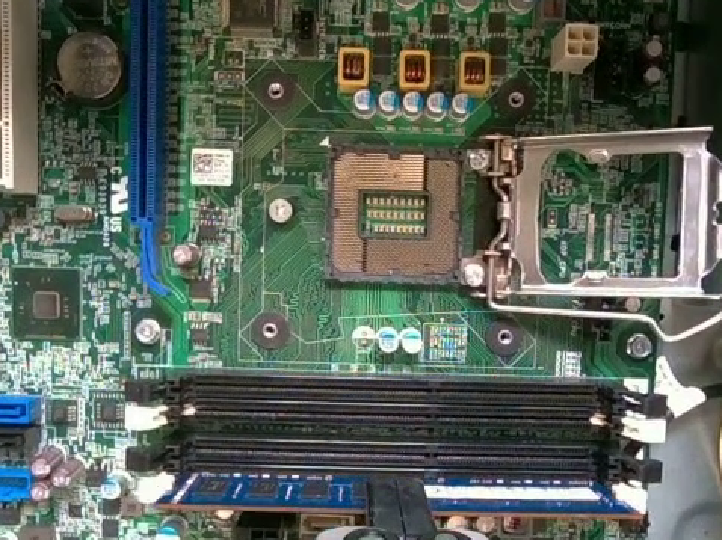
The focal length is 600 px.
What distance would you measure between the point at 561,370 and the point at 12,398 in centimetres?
17.3

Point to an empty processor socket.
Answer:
(390, 217)

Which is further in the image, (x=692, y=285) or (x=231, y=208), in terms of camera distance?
(x=231, y=208)

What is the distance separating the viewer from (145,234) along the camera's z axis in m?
0.174

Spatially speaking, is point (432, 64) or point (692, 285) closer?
point (692, 285)

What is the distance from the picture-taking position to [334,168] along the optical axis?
0.189m

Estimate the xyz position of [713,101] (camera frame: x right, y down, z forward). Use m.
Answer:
(0.107, -0.051, 0.185)

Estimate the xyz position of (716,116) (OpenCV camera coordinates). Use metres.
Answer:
(0.107, -0.046, 0.182)

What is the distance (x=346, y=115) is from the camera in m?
0.189

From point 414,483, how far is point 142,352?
9.5cm

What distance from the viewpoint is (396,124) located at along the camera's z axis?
0.189 m

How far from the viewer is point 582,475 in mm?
184

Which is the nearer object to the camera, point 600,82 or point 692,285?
point 692,285

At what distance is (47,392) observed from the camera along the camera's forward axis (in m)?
0.187

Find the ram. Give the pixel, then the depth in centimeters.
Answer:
[262,489], 17.1 centimeters

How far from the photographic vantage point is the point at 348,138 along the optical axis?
0.189 m

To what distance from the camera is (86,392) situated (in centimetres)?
18.8

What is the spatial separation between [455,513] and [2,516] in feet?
0.475

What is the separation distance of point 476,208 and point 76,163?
0.126 metres
